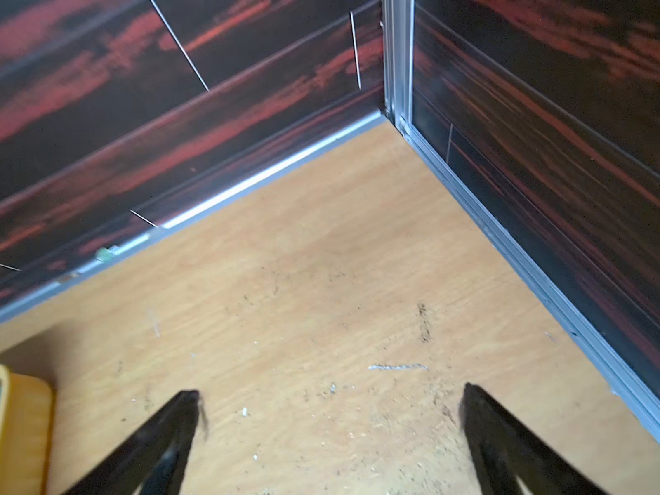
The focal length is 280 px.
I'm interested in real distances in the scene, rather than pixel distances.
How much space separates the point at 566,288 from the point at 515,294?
0.082m

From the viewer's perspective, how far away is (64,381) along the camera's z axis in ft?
1.309

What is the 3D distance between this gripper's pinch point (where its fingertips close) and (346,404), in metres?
0.242

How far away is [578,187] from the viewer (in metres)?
0.268

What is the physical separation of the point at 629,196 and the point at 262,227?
41.2 centimetres

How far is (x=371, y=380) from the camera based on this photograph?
1.030 ft

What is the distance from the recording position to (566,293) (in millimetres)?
349

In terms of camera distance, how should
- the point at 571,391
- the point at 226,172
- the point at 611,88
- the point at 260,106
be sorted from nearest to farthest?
the point at 611,88 → the point at 571,391 → the point at 260,106 → the point at 226,172

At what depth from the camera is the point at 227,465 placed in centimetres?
30.6

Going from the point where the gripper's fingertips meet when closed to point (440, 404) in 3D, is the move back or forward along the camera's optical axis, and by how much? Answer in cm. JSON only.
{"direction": "forward", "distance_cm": 19.5}

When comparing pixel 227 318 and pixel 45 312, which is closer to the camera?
pixel 227 318

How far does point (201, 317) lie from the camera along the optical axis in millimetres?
396

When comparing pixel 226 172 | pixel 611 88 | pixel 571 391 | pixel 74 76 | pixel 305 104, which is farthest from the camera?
pixel 226 172

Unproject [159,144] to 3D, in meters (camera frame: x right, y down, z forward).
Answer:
(-0.258, -0.145, 0.408)

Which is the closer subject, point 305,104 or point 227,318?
point 227,318

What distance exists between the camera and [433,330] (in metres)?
0.324

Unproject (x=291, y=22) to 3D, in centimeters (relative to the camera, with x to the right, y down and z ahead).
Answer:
(-5.2, -27.9, 36.3)

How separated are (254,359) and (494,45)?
42.2cm

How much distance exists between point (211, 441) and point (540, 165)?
1.520 ft

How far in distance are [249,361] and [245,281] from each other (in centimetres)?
10.8

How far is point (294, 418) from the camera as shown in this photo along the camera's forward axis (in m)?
0.313

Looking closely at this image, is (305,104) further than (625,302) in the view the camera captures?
Yes

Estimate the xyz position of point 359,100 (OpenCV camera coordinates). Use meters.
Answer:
(0.052, -0.248, 0.501)

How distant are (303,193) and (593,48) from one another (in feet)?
1.148

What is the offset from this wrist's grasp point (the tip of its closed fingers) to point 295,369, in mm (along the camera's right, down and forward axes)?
(-41, 89, 241)

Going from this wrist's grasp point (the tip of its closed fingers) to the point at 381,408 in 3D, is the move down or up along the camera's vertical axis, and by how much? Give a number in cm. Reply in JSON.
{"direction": "down", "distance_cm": 11.2}

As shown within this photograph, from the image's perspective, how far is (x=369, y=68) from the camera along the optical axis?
461mm
